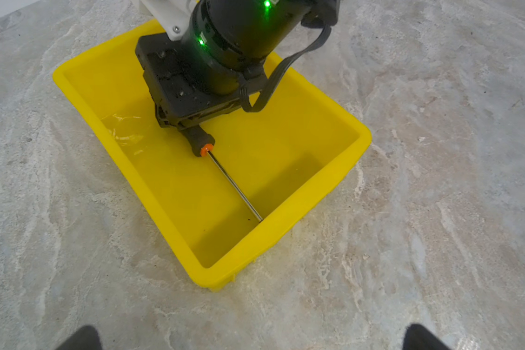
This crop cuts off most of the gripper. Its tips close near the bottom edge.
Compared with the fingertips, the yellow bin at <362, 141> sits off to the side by 9.3 cm right.
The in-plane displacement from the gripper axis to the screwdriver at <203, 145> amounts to 4.6 cm left and 4.0 cm down.
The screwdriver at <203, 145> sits 31.0 cm from the camera.
